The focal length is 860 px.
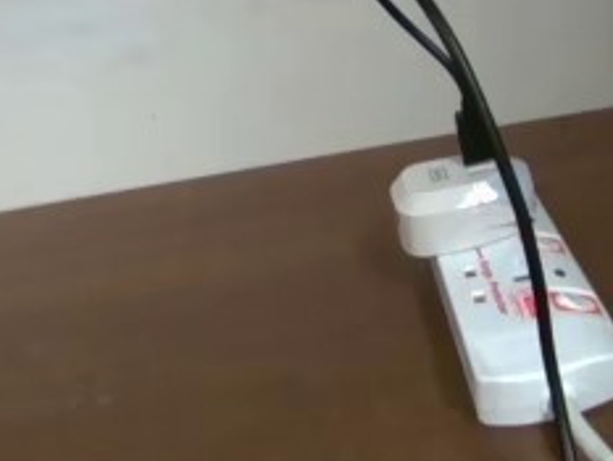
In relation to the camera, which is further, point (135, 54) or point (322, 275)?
point (135, 54)

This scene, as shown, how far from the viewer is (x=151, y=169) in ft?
2.058

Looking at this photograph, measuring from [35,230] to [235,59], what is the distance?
185 millimetres

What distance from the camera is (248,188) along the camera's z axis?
0.600 metres

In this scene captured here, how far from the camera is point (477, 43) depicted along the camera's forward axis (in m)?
0.590

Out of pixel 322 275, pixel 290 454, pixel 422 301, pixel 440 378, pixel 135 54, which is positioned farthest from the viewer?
pixel 135 54

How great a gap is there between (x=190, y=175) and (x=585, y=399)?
1.189ft

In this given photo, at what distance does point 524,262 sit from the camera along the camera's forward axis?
0.410 metres

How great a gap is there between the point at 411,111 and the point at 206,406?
29.9 cm

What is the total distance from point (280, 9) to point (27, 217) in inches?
9.30

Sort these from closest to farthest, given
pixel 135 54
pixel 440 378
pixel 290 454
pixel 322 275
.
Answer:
1. pixel 290 454
2. pixel 440 378
3. pixel 322 275
4. pixel 135 54

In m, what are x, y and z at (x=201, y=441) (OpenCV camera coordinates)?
(-0.046, 0.093, 0.373)

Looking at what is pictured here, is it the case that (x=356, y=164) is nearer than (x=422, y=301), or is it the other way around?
(x=422, y=301)

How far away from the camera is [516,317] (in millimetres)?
372

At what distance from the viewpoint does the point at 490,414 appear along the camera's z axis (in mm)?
350

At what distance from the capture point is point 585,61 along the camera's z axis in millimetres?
598

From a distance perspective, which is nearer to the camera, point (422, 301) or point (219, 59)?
point (422, 301)

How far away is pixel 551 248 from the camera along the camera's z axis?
0.422 meters

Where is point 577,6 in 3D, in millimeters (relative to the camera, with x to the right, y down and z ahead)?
(181, -150, 579)

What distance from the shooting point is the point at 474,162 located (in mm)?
435

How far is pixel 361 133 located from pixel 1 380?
306mm

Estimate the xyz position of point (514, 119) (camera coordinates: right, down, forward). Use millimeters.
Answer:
(148, -79, 617)

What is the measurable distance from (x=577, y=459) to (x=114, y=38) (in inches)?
16.29
